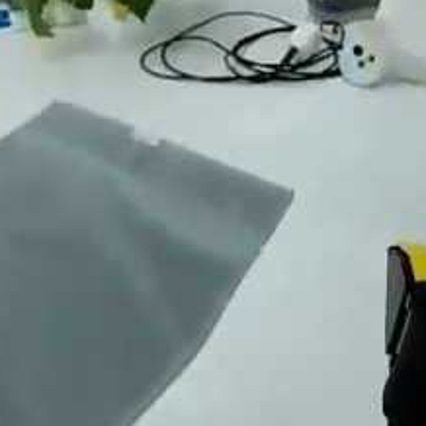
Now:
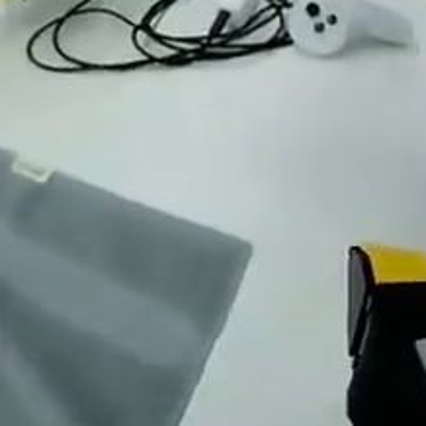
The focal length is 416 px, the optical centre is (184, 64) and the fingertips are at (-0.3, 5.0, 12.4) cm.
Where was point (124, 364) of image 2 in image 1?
[198, 255]
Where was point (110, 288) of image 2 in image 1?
[196, 209]
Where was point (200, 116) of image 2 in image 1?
[271, 118]
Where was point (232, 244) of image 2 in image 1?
[281, 190]
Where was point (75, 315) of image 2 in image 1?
[170, 224]
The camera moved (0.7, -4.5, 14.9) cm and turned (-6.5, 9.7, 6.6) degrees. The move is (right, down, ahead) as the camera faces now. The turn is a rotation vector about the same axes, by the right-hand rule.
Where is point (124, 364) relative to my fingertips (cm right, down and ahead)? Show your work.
In image 1: (198, 255)
Lens distortion: too large to triangulate
Depth ≈ 18.5 cm
Right of the camera ≈ -3.3 cm
Down from the camera ≈ 16.7 cm
Offset = (right, down, depth) - fingertips = (-3.3, 16.7, 18.5) - (-0.3, 5.0, 12.4) = (-3.0, 11.7, 6.1) cm
Between the fingers? no
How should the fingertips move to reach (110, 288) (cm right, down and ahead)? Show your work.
In image 1: (196, 209)
Lens distortion: too large to triangulate
Depth ≈ 22.7 cm
Right of the camera ≈ -4.5 cm
Down from the camera ≈ 13.8 cm
Offset = (right, down, depth) - fingertips = (-4.5, 13.8, 22.7) - (-0.3, 5.0, 12.4) = (-4.2, 8.8, 10.3) cm
Between the fingers? no
